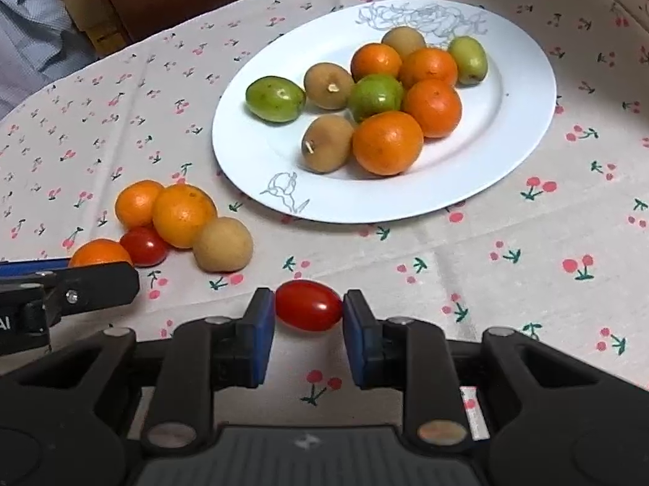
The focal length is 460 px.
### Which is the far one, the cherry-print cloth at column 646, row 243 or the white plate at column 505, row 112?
The white plate.

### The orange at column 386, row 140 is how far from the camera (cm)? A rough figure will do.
21 centimeters.

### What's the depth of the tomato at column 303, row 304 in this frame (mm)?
144 millimeters.

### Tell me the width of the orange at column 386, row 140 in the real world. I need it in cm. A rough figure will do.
3 centimeters.

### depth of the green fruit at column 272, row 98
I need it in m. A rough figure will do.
0.26 meters.

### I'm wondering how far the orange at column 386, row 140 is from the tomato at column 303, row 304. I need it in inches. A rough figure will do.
4 inches.

